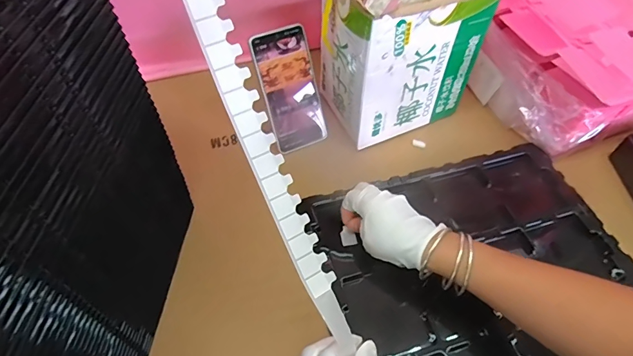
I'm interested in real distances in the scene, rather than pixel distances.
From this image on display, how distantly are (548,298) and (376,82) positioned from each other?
0.969 ft

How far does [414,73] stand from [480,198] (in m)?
0.193

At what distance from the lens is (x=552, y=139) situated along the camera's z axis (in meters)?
0.562

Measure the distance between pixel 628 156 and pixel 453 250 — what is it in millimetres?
333

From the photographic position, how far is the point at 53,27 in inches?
9.92

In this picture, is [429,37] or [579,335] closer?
[579,335]

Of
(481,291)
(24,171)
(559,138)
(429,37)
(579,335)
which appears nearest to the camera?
(24,171)

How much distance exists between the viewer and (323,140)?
0.602 metres

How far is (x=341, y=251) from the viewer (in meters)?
0.510

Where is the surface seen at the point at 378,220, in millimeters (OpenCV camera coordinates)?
(69, 47, 450)

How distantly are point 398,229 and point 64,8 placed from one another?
1.157ft

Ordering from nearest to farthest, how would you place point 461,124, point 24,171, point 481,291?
point 24,171
point 481,291
point 461,124

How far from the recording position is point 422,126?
2.031 feet

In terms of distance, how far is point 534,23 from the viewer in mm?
530

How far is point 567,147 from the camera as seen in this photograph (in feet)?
1.854

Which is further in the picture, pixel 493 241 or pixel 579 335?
pixel 493 241

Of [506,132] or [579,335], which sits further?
[506,132]

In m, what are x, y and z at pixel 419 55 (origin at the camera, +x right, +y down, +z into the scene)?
(0.127, -0.151, 0.502)

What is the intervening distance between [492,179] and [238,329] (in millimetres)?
470

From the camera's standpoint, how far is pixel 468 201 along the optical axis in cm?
55.1

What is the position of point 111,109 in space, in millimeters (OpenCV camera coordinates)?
(-161, -54, 320)

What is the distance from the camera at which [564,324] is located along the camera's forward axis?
1.197 ft

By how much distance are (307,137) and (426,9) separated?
0.769 feet
